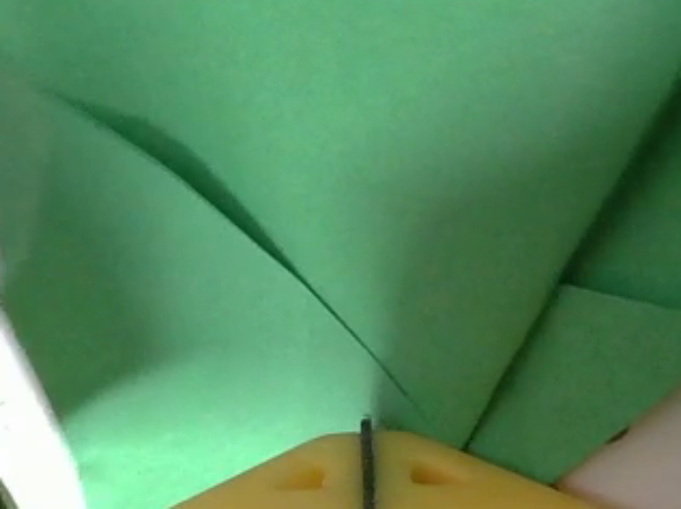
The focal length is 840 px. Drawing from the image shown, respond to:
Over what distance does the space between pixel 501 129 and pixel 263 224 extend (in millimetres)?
36

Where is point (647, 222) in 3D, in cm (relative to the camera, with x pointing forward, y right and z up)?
(6.4, 2.4, 0.3)

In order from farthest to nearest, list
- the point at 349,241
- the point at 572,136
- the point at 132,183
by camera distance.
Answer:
the point at 132,183
the point at 349,241
the point at 572,136

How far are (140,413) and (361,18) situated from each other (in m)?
0.069

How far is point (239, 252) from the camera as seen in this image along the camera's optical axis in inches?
3.99

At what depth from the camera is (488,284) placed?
0.077 m

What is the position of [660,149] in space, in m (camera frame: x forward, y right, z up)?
(0.062, 0.024, 0.008)

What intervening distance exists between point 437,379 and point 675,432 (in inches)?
0.93

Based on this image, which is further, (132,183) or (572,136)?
(132,183)

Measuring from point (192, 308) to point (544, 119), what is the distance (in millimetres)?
58

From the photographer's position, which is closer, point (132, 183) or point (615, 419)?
point (615, 419)

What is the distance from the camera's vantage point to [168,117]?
102mm

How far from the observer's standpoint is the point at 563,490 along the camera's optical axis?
0.262 ft

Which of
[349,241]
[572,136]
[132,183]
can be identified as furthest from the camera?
[132,183]

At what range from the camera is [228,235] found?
0.101 meters

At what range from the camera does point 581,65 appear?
0.208 feet

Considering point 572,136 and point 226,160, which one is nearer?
point 572,136

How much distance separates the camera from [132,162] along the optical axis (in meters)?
0.107

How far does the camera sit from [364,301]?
0.089 m

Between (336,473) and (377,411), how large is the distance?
0.012 m

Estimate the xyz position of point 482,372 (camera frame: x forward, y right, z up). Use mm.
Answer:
(81, 13, -11)

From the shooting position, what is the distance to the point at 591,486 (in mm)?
77
